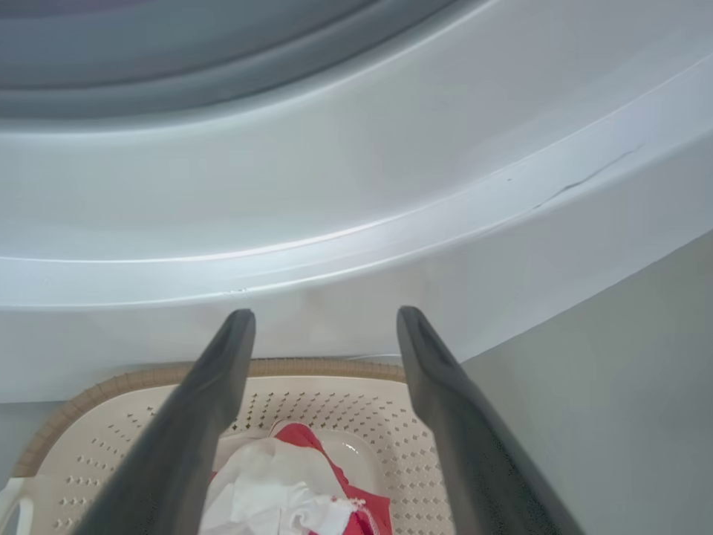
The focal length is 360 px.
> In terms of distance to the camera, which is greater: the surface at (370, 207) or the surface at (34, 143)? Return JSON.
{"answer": "surface at (370, 207)"}
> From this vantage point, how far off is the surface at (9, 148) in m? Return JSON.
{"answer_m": 0.113}
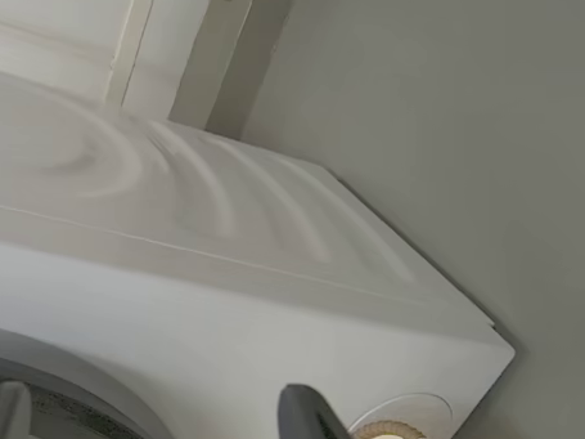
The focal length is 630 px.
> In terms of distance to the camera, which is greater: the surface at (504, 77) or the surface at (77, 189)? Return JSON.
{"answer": "surface at (504, 77)"}
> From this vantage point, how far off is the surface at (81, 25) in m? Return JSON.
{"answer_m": 1.352}
